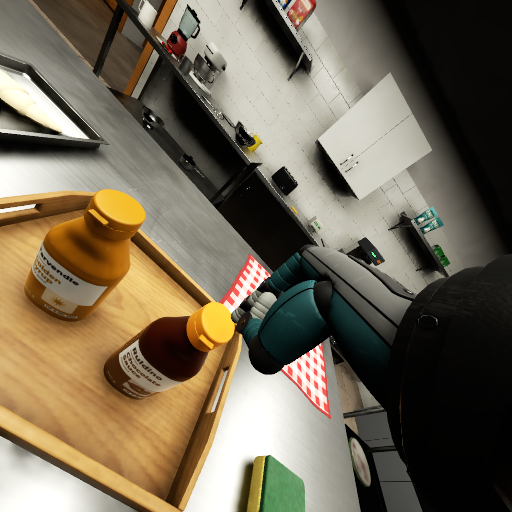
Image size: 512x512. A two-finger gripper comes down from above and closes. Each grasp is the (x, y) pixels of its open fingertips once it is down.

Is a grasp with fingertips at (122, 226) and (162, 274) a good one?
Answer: No

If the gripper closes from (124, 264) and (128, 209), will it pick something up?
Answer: Yes

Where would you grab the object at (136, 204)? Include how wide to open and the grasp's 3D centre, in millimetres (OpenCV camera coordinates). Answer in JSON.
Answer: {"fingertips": [[49, 208], [147, 253]], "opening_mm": 73, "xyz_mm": [-132, -19, 161]}

